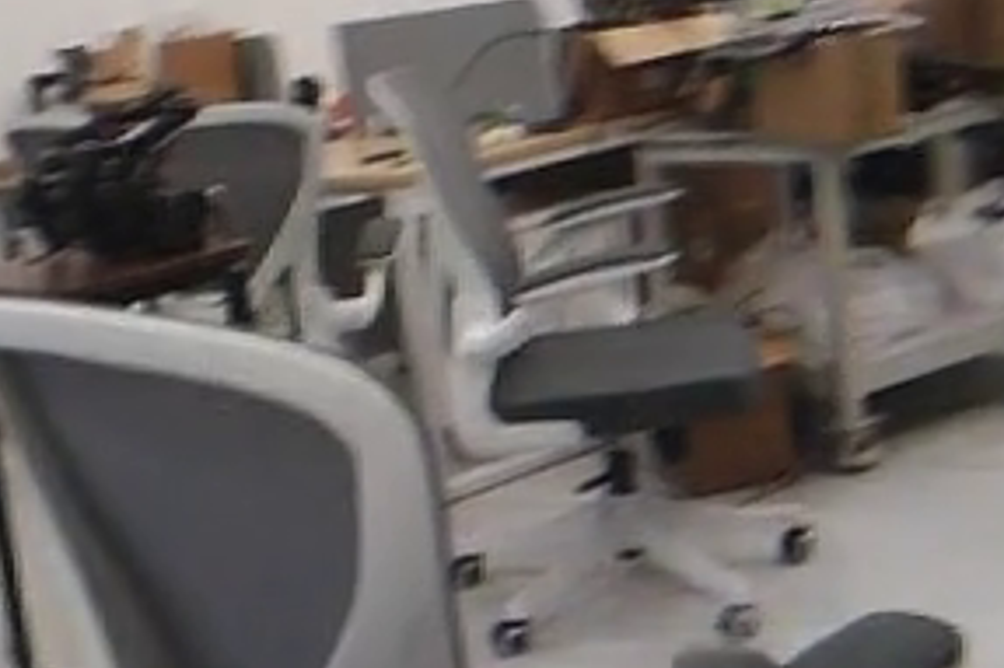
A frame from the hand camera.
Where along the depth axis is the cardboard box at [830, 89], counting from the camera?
Close to 341.7cm.
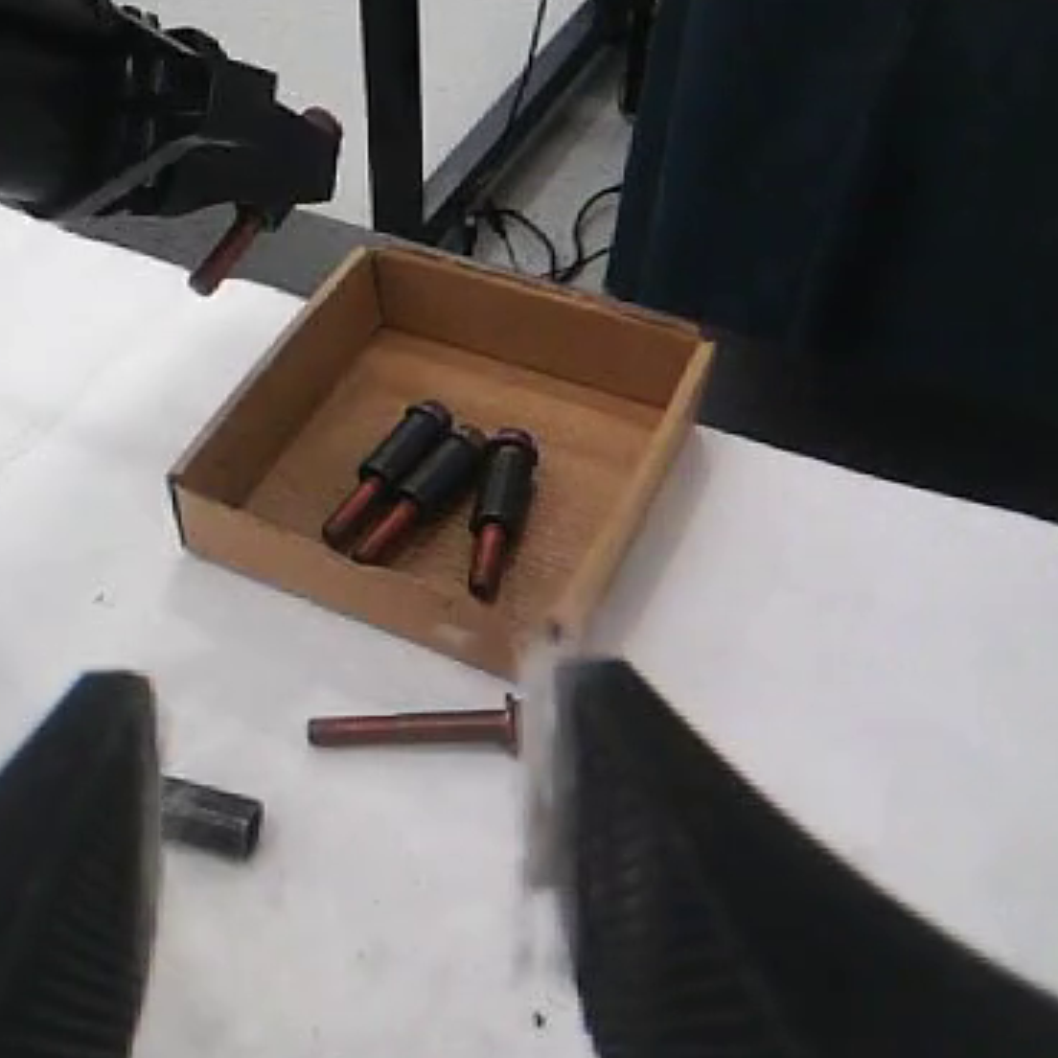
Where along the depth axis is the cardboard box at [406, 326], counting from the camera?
Close to 60.9cm.
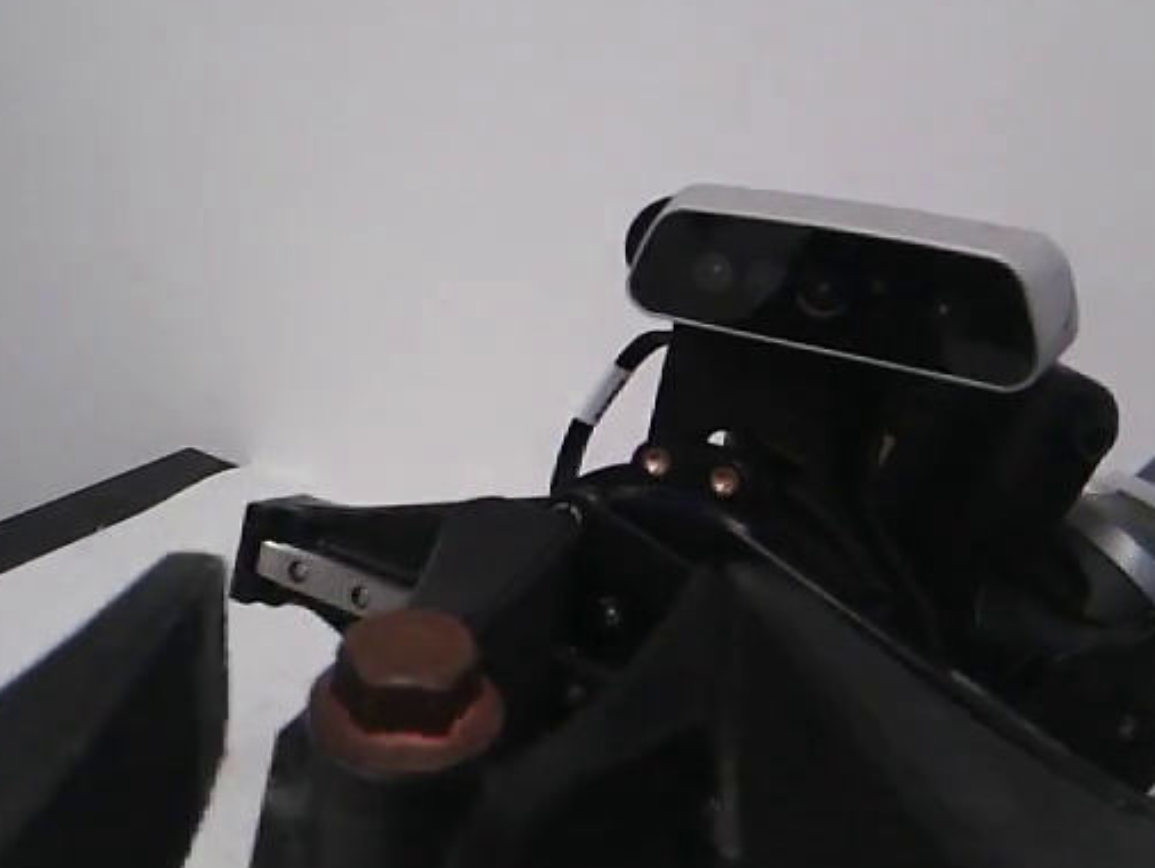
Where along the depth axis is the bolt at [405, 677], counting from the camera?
Close to 12.5cm.
